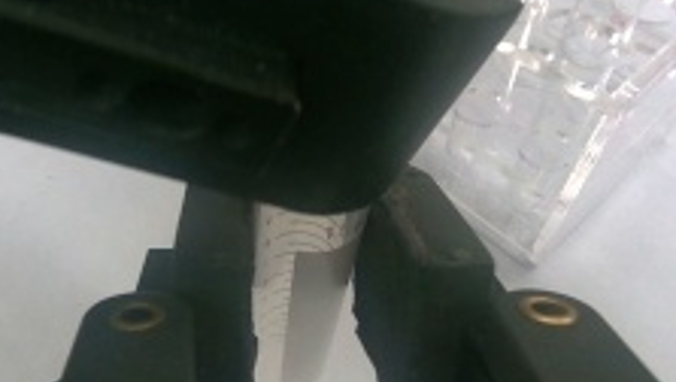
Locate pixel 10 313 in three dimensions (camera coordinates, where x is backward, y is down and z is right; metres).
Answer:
(-0.191, 0.038, -0.101)

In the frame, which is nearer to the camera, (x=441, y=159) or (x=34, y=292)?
(x=34, y=292)

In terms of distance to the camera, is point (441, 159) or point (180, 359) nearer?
point (180, 359)

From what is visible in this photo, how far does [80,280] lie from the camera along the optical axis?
0.657 ft

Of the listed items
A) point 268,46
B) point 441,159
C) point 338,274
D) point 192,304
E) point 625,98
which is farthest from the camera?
point 441,159

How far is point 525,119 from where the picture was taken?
0.187m

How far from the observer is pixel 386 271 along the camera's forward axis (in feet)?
0.281

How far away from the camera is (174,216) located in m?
0.217

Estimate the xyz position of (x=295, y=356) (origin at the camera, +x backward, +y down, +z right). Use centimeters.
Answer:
(-10.8, 2.7, -0.7)

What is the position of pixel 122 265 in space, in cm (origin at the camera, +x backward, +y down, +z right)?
(-20.4, 2.4, -6.9)

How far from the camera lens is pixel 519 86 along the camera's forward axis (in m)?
0.180

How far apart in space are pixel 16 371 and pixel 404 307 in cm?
14.8

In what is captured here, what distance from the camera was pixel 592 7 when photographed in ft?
0.579

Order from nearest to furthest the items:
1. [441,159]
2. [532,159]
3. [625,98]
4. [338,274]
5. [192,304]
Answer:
[192,304], [338,274], [625,98], [532,159], [441,159]

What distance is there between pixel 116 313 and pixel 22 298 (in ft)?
0.484

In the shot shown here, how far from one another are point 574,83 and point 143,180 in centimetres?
13.9

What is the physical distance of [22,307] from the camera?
193mm

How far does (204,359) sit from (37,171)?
0.179 m

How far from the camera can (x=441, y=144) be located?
219mm

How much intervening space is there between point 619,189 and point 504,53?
0.283ft

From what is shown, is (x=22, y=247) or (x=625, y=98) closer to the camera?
(x=625, y=98)

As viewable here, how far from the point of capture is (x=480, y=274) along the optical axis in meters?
0.079

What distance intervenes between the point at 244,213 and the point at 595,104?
110mm
